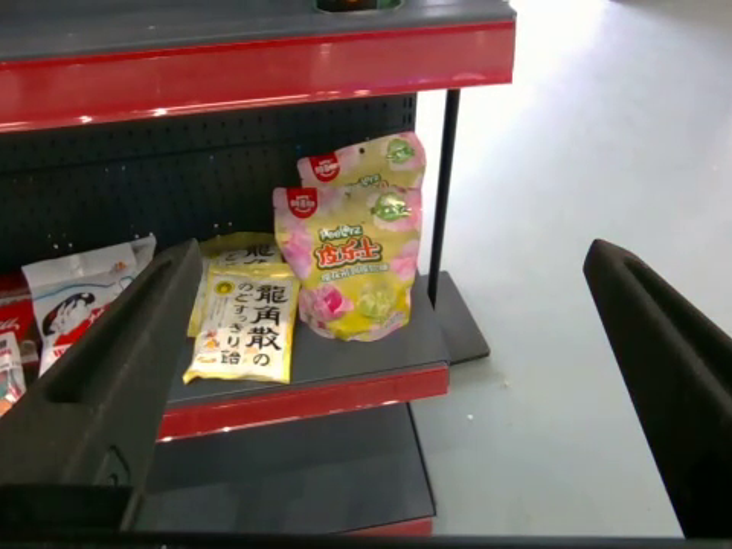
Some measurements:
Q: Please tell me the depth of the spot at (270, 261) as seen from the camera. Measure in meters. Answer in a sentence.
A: The spot at (270, 261) sits about 0.74 m away.
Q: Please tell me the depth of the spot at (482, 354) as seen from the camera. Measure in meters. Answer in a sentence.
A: The spot at (482, 354) sits about 1.21 m away.
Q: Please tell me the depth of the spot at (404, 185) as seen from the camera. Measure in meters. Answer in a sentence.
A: The spot at (404, 185) sits about 0.66 m away.
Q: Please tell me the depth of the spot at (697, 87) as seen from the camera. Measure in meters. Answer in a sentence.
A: The spot at (697, 87) sits about 2.07 m away.
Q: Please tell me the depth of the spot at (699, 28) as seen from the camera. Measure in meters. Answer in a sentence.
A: The spot at (699, 28) sits about 2.41 m away.
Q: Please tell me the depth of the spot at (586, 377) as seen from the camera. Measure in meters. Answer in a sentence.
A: The spot at (586, 377) sits about 1.17 m away.
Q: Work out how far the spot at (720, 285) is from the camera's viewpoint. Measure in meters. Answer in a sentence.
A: Its depth is about 1.39 m.
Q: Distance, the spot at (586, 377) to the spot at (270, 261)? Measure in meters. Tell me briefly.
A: Around 0.82 m, point to point.
